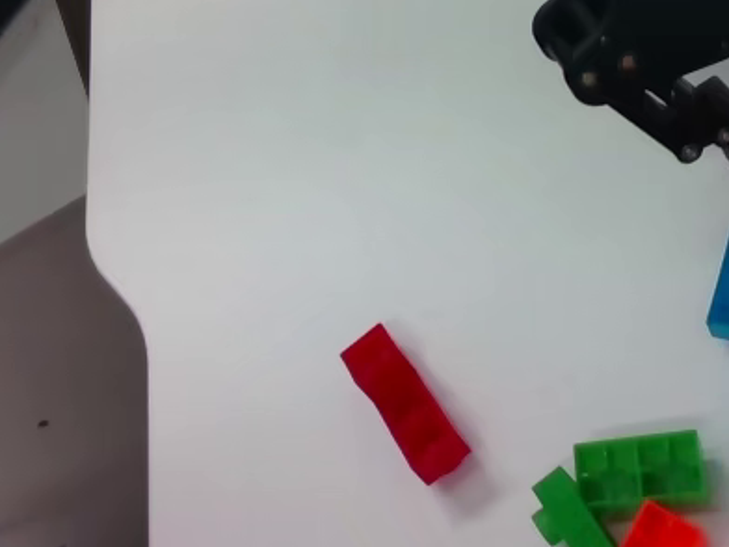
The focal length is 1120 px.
What distance separates the dark red block at (430, 441) from the camera (m)? -> about 0.307 metres
Measure the width of the dark red block at (430, 441) from the image. In m, please. -> about 0.014 metres
